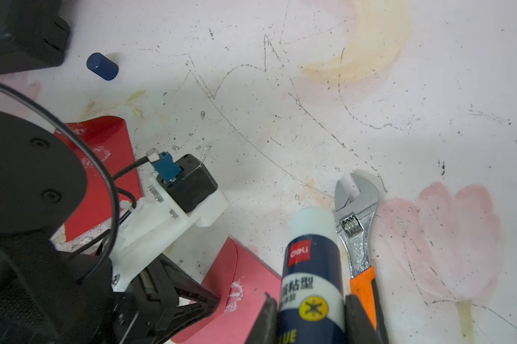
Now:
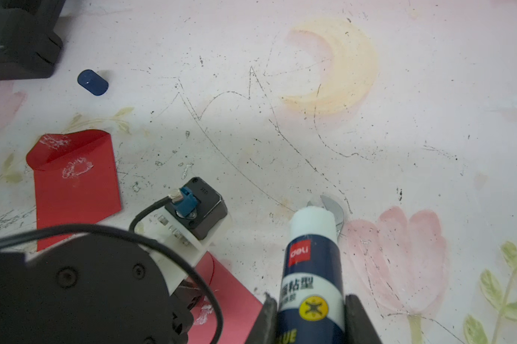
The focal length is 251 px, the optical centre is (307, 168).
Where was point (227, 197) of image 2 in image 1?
[248, 179]
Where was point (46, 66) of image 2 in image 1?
[55, 53]
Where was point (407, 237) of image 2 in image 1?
[452, 216]
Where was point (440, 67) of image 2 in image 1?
[486, 15]
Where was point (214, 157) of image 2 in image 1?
[232, 138]
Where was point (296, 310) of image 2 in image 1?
on the gripper
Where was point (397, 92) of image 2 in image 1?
[434, 50]
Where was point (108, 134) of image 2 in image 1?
[123, 120]
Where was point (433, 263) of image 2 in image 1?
[485, 244]
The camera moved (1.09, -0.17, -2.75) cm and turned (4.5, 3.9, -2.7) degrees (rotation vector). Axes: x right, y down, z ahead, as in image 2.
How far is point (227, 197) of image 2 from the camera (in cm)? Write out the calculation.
In image 1: (248, 179)
Lens distortion: small
With the camera's turn undone = (248, 179) rotated by (-4.5, -3.9, 2.7) degrees = (228, 196)
Shift in x = 228 − 227 = 1 px, too small to triangulate
Depth by eye ≈ 30.1 cm
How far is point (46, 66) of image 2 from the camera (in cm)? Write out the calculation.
In image 1: (55, 53)
Lens distortion: small, but non-square pixels can throw off triangulation
Depth by eye ≈ 37.8 cm
